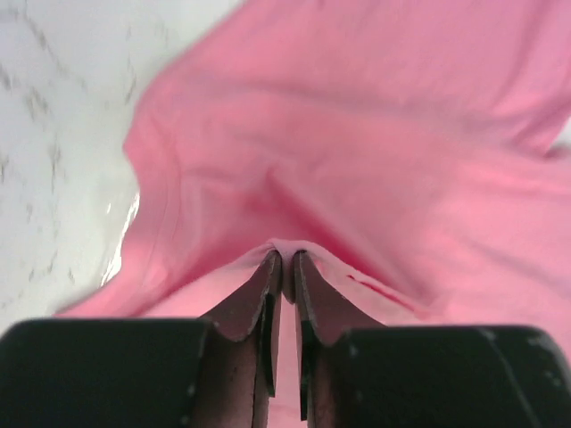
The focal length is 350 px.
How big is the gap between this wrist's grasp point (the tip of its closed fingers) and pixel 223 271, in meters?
0.082

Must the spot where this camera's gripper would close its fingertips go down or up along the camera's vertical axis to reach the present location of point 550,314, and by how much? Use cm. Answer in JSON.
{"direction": "down", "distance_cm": 6.2}

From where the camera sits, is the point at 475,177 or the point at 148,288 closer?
the point at 148,288

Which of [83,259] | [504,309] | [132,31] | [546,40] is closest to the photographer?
[132,31]

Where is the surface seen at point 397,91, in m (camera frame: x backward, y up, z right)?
(-0.220, 0.079, 0.068)

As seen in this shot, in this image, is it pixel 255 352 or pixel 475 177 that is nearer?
pixel 255 352

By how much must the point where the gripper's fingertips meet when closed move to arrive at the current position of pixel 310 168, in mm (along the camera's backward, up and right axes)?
(-69, 48, 14)

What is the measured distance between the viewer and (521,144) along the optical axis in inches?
9.63

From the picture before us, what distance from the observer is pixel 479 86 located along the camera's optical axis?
0.229m

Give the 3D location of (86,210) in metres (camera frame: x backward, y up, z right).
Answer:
(-0.201, 0.003, -0.118)

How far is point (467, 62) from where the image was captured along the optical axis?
22.4cm

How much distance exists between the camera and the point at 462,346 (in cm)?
3.2

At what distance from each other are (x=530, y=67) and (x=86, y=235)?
305 mm

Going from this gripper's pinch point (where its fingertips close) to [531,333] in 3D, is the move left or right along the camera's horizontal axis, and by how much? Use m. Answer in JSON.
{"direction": "right", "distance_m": 0.025}

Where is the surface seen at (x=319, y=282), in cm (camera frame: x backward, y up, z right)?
(-10.5, -2.0, 0.9)

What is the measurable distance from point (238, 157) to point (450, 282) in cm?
17.8

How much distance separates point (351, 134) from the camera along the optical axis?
0.219 m

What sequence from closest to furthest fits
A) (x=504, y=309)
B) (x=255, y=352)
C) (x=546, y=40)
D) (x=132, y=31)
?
(x=255, y=352)
(x=132, y=31)
(x=546, y=40)
(x=504, y=309)

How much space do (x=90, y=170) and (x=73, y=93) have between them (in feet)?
0.138

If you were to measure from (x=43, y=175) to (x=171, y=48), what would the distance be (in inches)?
3.95

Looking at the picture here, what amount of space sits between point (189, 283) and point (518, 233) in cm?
24.0

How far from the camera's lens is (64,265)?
0.672 ft

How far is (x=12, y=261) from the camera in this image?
0.653ft

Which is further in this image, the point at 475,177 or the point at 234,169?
the point at 475,177

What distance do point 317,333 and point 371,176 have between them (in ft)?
0.575

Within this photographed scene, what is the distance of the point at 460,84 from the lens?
227 millimetres

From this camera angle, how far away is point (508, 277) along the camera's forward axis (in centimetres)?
26.7
